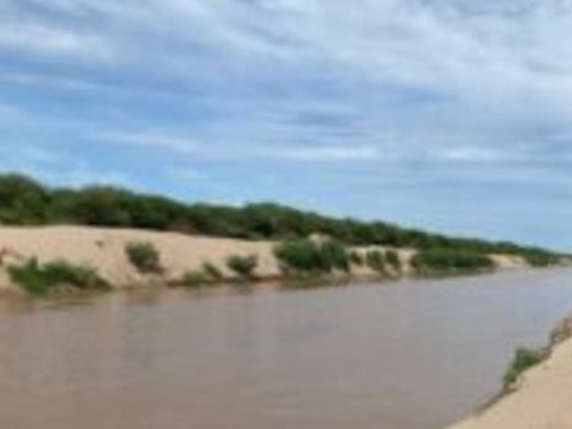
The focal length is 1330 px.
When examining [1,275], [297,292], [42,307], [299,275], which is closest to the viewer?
[42,307]

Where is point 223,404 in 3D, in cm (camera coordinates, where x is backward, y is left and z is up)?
(-1664, 79, -238)

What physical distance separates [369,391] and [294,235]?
59531 mm

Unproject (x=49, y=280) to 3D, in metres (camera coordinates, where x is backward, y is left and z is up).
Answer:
(-39.12, 6.98, -1.94)

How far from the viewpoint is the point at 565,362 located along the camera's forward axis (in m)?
10.6

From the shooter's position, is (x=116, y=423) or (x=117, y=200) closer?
(x=116, y=423)

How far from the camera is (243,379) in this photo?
1943cm

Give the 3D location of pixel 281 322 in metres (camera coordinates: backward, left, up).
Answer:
(-30.81, 0.10, -2.50)

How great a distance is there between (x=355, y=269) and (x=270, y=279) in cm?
1156

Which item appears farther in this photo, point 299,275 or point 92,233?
point 299,275

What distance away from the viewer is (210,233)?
67.7m

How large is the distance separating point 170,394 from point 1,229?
26.3 m

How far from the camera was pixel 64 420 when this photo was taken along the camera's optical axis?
14961 millimetres

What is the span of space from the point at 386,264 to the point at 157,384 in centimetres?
5258

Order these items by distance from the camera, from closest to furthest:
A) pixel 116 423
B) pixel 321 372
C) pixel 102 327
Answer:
1. pixel 116 423
2. pixel 321 372
3. pixel 102 327

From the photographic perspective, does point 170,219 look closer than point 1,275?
No

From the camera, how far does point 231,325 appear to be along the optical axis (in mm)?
29277

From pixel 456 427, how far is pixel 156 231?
46345 mm

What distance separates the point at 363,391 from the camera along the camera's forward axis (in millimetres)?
18417

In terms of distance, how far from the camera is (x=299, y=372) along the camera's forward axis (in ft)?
67.6

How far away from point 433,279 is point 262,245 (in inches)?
519

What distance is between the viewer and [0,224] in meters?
49.5

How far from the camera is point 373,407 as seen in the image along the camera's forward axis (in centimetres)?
1682
